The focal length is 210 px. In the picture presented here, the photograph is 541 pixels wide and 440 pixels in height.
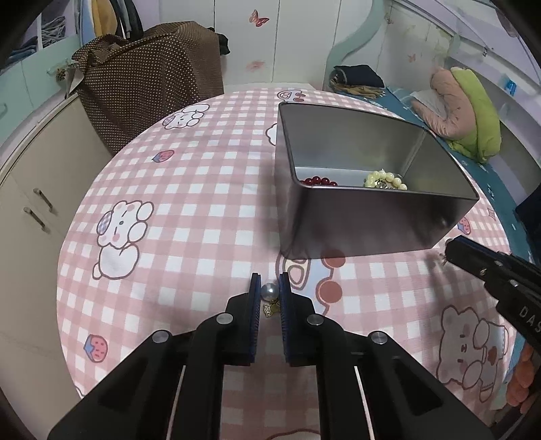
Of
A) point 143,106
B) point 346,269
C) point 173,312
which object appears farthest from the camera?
point 143,106

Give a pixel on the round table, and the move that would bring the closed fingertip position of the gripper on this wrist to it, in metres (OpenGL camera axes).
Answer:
(210,190), offset (-0.054, 0.067, -0.045)

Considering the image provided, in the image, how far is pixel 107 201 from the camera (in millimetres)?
166

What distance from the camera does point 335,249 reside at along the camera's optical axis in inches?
5.16

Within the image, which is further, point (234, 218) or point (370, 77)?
point (370, 77)

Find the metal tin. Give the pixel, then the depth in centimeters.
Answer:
(369, 217), 10.2 centimeters

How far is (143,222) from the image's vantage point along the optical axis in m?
0.153

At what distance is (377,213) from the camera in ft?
0.327

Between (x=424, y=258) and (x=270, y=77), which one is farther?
(x=270, y=77)

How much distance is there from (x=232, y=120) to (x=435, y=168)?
245 mm

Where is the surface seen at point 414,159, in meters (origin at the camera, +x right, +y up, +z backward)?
(0.146, 0.069, -0.170)

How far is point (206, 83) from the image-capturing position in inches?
27.18

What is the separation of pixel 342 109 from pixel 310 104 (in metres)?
0.026

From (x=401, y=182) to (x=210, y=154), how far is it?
0.207 metres

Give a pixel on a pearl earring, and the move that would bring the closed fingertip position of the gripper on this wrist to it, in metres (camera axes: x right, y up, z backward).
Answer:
(269,292), offset (-0.001, -0.006, 0.004)

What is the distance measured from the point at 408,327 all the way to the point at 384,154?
15.6 centimetres

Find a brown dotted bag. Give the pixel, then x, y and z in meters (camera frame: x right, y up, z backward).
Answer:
(149,78), at (-0.416, 0.505, -0.484)

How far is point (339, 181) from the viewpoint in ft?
0.602

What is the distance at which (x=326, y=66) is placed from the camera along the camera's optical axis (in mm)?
1133

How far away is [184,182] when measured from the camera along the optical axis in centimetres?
18.0

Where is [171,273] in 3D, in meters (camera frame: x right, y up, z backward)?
(-0.069, -0.032, -0.131)
